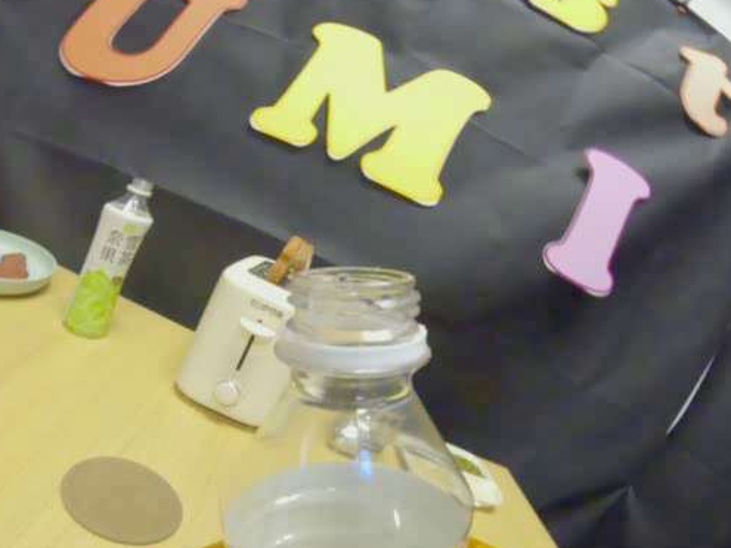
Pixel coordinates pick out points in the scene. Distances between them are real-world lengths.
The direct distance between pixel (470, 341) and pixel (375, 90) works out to 52.7 cm.
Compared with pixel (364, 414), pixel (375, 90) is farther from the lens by 67.7 cm.
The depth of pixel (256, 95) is 73.8 cm.
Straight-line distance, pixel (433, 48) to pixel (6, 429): 90.0 cm.
